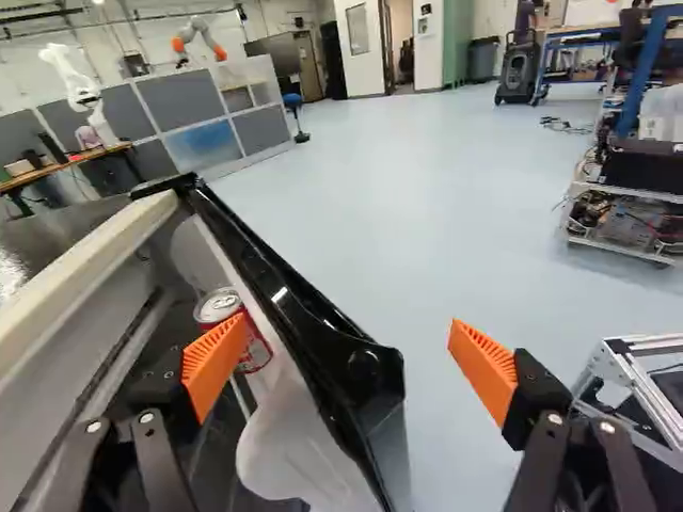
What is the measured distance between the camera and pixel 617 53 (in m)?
2.413

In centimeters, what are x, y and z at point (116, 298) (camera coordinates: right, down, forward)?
(-33.9, 4.5, 36.1)

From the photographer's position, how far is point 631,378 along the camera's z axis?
31.1 cm

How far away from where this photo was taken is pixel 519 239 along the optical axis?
144.6 centimetres

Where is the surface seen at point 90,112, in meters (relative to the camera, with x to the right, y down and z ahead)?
(-2.224, -1.307, 2.073)

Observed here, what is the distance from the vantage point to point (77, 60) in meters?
5.280

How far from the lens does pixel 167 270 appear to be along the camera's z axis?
46.2 cm

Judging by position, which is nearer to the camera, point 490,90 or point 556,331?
point 556,331

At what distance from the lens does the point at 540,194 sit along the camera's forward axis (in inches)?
70.22

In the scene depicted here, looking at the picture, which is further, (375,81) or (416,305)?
(375,81)

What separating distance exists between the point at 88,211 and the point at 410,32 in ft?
28.397

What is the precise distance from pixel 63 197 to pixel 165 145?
1.125 metres

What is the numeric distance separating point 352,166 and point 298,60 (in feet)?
23.669

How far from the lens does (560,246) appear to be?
1.336m

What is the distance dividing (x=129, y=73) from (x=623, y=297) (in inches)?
174.62

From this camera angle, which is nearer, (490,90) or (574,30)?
(574,30)

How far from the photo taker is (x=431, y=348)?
100.2 cm

